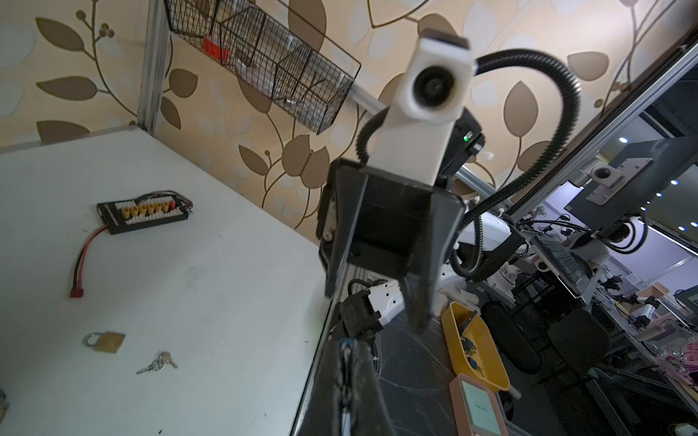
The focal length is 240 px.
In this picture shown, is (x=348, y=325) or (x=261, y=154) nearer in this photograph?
(x=348, y=325)

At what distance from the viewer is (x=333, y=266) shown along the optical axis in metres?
0.13

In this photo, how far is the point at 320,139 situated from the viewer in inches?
27.27

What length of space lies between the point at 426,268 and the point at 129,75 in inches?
34.93

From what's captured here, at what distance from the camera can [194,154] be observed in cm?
78.7

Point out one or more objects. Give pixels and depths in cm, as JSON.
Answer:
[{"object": "brass padlock", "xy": [105, 342], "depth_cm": 35.4}]

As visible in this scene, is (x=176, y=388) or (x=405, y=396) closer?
(x=176, y=388)

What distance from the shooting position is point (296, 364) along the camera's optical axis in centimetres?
48.2

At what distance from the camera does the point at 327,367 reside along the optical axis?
78 millimetres

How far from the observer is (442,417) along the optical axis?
570 millimetres

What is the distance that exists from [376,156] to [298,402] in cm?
46.0

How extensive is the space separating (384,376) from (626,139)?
0.77 m

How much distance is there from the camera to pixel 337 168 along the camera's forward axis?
0.17 meters

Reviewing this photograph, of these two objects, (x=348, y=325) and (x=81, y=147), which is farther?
(x=81, y=147)

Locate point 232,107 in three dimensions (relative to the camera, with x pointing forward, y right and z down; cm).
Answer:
(69.9, -33.4, -29.8)

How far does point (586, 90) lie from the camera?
53.1 cm

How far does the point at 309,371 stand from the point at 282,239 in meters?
0.33

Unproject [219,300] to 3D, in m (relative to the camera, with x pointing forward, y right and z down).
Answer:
(0.488, -0.260, 0.155)
